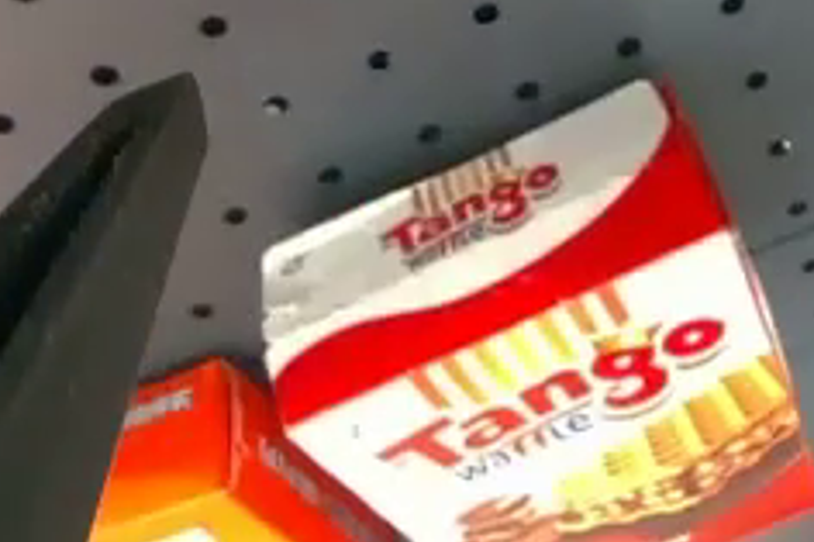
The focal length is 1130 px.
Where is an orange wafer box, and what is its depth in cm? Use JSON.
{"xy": [525, 350], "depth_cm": 22.8}
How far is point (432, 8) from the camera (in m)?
0.233
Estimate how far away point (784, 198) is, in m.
0.303
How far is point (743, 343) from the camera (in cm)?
24.8
